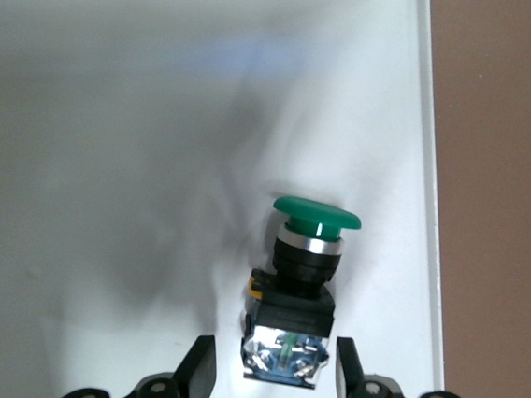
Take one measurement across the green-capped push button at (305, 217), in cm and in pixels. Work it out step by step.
Physical size ≈ 3.0 cm
Edges: (281, 211), (350, 228)
Size in the image = sqrt((350 - 281)^2 + (228 - 211)^2) = 71 px
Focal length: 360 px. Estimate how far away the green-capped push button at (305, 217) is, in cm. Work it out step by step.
Distance from the camera = focal length * physical size / size in the image = 360 * 3.0 / 71 = 15.2 cm
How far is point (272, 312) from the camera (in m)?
0.150
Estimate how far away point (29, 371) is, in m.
0.171
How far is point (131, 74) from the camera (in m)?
0.164
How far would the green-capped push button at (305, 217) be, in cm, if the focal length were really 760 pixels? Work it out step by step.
Distance from the camera = focal length * physical size / size in the image = 760 * 3.0 / 71 = 32.1 cm
